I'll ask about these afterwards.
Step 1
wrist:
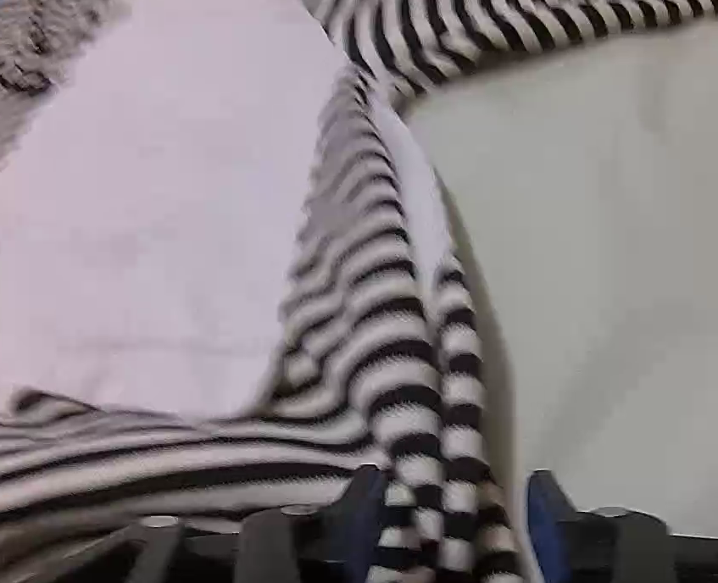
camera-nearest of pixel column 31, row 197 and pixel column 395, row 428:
pixel column 395, row 428
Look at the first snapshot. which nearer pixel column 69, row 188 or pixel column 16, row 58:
pixel column 69, row 188
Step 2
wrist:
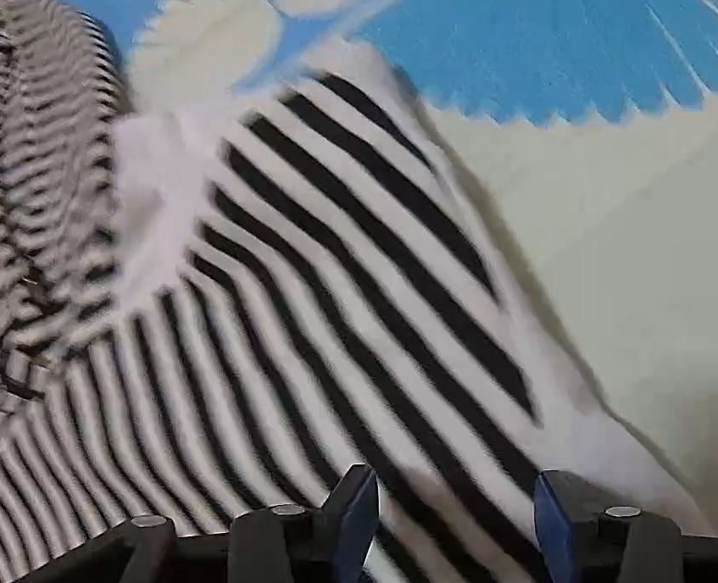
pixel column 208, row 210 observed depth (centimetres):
28.7
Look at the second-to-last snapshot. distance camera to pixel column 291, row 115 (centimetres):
34.3
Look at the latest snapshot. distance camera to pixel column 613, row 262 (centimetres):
20.3
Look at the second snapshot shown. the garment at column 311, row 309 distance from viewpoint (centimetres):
25.0
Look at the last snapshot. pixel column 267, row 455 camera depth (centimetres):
23.7
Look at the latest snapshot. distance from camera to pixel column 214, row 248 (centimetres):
28.3
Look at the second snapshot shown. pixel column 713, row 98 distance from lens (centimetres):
20.5
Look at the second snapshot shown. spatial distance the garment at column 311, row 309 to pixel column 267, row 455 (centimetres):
5.9
